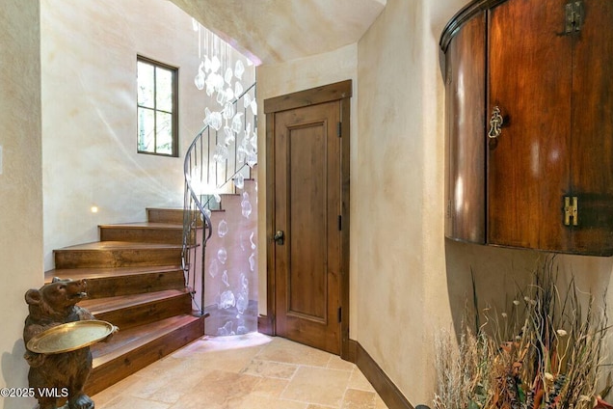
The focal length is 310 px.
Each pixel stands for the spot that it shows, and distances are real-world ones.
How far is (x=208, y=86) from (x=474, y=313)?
4.05 meters

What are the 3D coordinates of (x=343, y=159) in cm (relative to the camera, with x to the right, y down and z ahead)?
(31, -37, 259)

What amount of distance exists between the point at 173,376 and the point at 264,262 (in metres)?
1.21

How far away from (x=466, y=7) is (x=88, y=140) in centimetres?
416

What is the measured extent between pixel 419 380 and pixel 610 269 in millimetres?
992

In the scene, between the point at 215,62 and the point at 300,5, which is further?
the point at 215,62

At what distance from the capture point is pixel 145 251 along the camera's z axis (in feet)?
10.9

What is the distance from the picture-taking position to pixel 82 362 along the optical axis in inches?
59.1

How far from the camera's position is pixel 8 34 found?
1.32 metres

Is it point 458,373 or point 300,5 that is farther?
point 300,5

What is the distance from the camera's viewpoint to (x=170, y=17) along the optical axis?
479 centimetres

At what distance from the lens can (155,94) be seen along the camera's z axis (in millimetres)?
4761

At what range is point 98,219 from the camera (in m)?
3.95

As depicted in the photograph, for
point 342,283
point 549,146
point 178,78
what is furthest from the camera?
point 178,78

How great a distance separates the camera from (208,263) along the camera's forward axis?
4577 mm

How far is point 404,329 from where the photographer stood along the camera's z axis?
5.89 ft

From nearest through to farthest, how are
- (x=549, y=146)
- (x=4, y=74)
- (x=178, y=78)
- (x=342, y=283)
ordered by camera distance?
(x=549, y=146), (x=4, y=74), (x=342, y=283), (x=178, y=78)

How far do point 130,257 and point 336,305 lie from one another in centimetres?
220

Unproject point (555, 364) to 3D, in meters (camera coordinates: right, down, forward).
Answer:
(0.93, 0.59, 1.17)

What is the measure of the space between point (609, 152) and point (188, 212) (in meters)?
3.68

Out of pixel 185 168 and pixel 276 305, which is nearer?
pixel 276 305

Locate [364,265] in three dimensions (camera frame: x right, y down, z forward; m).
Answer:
(0.44, 0.47, 2.39)

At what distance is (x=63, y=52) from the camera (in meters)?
3.55
